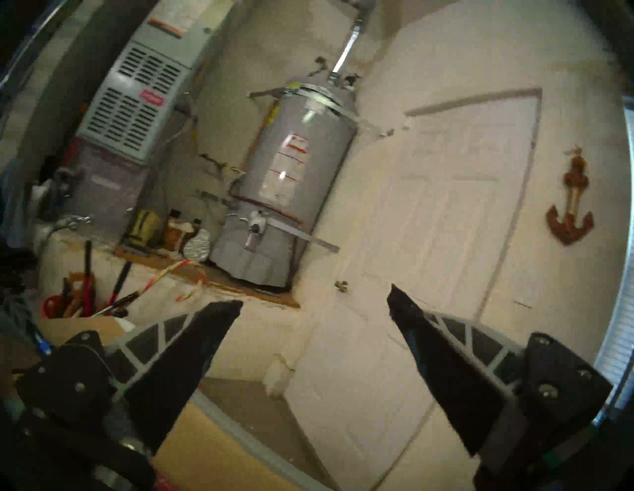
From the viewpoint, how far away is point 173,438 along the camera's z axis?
23.7cm

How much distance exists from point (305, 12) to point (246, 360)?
9.581ft

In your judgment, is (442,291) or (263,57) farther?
(263,57)

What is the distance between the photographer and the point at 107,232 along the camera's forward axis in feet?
3.730

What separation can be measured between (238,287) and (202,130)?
121.4 centimetres

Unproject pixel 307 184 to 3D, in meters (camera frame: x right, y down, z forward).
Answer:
(-0.043, -0.378, 1.598)

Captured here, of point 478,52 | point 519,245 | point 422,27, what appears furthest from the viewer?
point 422,27

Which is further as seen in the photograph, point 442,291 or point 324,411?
point 324,411

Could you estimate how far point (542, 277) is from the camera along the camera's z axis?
2.104ft

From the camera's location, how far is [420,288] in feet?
3.415

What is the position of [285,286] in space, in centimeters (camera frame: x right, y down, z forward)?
(-20.8, 33.3, 173.9)

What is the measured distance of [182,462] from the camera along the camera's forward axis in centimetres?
21.1

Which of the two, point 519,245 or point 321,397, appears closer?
point 519,245

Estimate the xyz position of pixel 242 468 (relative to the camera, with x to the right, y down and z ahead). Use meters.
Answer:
(-0.086, 0.275, 0.241)

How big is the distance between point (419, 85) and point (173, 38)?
58.74 inches

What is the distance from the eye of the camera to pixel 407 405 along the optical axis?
2.862 feet

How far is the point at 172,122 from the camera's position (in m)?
1.146

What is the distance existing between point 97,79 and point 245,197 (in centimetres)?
107.7

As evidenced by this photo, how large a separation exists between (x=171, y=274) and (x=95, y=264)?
1.182ft

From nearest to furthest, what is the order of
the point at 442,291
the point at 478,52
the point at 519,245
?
the point at 519,245 → the point at 442,291 → the point at 478,52

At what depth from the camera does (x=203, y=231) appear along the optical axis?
5.169ft

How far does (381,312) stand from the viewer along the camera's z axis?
3.824ft

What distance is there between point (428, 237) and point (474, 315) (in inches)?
16.34
